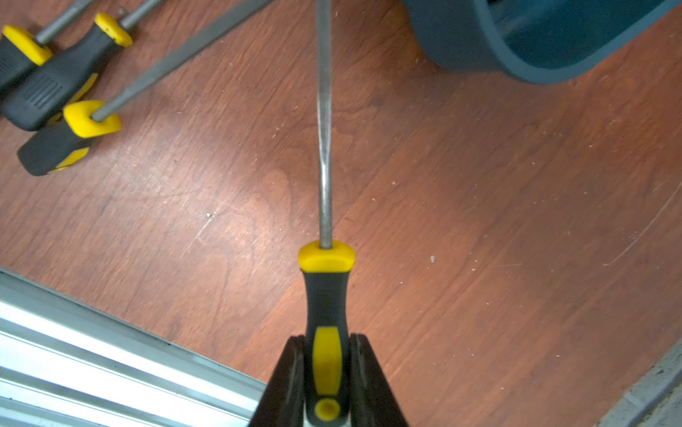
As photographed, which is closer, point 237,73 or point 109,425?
point 237,73

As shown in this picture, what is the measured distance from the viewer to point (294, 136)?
16.0 centimetres

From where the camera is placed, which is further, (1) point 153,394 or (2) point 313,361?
(1) point 153,394

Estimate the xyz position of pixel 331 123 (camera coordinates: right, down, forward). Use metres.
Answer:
(-0.006, -0.053, 0.164)

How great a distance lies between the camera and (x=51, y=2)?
0.363ft

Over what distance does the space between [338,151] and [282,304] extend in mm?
112

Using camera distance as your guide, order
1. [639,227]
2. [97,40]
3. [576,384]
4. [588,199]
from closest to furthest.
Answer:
[97,40]
[588,199]
[639,227]
[576,384]

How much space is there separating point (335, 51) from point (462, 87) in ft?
0.307

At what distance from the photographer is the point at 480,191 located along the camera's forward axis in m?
0.219

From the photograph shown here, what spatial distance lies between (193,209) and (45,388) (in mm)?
146

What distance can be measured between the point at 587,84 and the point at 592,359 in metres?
0.356

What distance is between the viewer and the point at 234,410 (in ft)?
0.711

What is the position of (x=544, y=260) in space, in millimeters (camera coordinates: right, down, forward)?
(207, 44, 275)

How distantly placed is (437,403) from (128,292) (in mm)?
313

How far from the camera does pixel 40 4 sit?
0.110 metres

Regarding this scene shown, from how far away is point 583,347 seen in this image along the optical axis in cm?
35.8

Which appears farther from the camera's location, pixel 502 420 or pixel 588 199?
pixel 502 420

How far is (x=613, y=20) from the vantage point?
0.420 ft

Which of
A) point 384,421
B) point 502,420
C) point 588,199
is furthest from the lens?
point 502,420

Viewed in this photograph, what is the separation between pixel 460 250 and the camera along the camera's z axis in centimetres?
23.4

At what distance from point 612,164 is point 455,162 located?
0.184 metres

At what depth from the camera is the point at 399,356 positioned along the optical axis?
0.255 metres

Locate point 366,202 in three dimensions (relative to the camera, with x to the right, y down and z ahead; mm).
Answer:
(18, -8, 190)
